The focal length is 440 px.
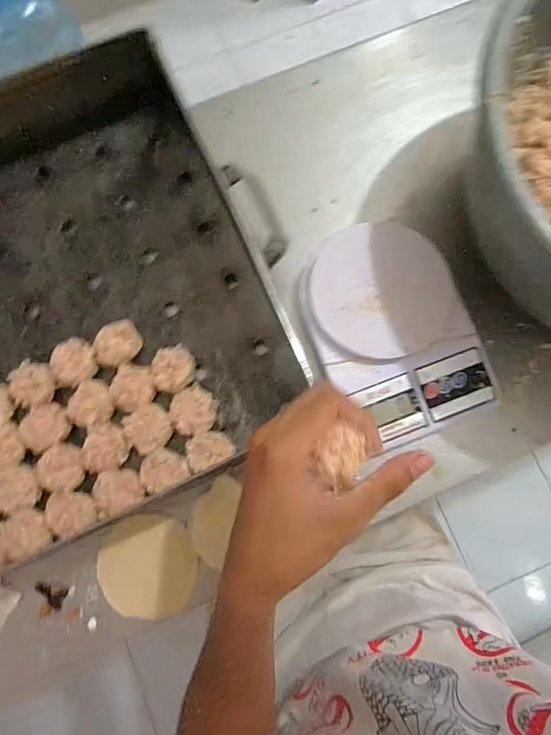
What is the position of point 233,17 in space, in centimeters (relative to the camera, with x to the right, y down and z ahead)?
(-14.8, -124.4, 158.4)

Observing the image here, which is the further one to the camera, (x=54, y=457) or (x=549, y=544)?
(x=549, y=544)

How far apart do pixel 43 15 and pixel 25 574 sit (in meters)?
1.409

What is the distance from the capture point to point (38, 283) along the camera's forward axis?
472mm

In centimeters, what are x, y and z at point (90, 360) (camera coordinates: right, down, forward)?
(-17.6, -0.6, 42.6)

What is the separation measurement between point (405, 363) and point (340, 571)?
28.2cm

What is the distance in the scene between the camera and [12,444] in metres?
0.413

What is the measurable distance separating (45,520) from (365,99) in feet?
1.825

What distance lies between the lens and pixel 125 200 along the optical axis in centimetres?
48.7

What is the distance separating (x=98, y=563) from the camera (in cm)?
41.6

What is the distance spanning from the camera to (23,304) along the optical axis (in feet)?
1.530

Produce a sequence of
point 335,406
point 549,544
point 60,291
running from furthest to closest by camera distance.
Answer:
1. point 549,544
2. point 60,291
3. point 335,406

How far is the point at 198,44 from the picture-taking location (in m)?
1.612

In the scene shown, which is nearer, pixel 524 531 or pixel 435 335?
pixel 435 335

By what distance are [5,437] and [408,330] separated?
390 mm

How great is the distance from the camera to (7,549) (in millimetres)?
389

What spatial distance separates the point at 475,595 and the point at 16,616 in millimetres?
486

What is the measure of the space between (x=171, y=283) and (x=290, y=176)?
0.586ft

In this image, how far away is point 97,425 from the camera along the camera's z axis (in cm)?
41.5

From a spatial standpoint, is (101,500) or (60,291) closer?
(101,500)

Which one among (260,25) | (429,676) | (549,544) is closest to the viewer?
(429,676)

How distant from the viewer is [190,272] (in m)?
0.466

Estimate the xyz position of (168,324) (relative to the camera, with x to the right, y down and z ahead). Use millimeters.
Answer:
(-109, -44, 455)
